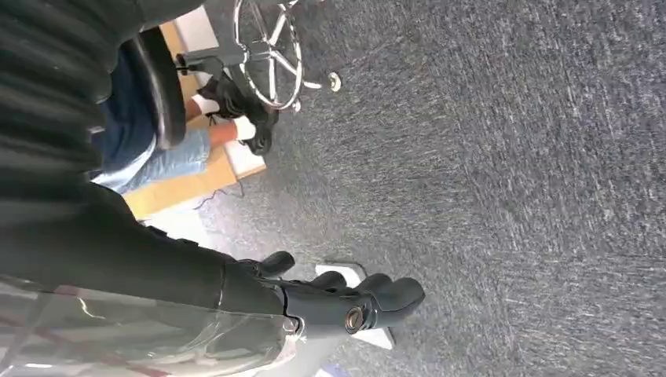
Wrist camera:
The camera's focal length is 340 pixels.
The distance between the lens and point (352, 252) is 863 mm.
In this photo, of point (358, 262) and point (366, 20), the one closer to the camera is point (366, 20).
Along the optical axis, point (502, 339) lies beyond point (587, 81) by 230 mm.
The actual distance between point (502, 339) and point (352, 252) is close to 377 mm.
